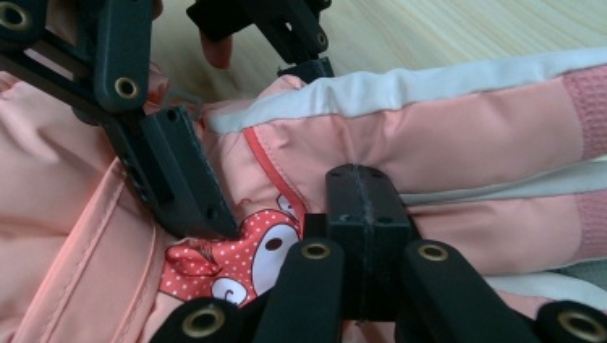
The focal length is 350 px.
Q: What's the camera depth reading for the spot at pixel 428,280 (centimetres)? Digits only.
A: 5.9
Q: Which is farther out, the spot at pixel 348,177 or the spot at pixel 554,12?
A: spot at pixel 554,12
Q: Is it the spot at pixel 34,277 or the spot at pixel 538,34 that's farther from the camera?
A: spot at pixel 538,34
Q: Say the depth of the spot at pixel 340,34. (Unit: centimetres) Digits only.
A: 20.6
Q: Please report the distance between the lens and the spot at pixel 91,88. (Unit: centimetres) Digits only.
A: 9.8
